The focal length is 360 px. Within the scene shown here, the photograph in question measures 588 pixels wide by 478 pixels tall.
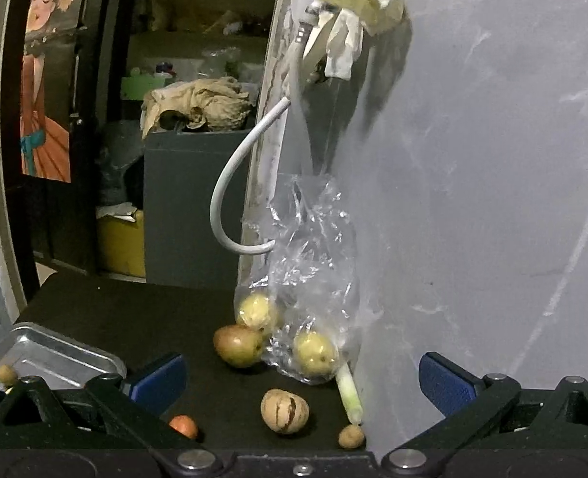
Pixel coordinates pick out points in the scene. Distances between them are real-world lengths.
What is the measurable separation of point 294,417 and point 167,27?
200.4 centimetres

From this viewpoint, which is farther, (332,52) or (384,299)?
(332,52)

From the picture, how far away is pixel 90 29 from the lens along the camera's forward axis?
116.5cm

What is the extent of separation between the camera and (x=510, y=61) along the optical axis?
0.19 meters

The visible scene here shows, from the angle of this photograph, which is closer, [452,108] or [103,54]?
[452,108]

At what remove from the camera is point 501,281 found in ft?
0.63

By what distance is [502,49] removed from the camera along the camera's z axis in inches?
7.67

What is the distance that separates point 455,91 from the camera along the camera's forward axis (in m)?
0.26

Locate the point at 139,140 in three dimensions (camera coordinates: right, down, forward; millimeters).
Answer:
(-765, -497, 1633)

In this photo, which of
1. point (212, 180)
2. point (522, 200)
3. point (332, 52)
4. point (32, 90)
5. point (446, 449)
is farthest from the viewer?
point (32, 90)

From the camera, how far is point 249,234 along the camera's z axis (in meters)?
0.82

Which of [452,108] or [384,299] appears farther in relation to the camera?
[384,299]

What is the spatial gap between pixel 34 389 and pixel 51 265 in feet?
6.80

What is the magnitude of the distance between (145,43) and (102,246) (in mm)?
1133

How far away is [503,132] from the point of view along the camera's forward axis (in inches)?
7.82

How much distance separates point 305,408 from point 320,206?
0.835 feet

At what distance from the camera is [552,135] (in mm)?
154

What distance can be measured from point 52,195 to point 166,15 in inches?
44.17

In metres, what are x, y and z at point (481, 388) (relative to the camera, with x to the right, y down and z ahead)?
(0.052, 0.041, 0.084)

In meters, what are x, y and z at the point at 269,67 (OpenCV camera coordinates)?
(-0.052, -0.353, 0.683)

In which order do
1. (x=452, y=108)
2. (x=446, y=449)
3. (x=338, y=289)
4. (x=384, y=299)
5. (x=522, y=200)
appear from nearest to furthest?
(x=446, y=449)
(x=522, y=200)
(x=452, y=108)
(x=384, y=299)
(x=338, y=289)

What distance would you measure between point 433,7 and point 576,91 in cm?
22.8

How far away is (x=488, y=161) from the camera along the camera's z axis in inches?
8.46
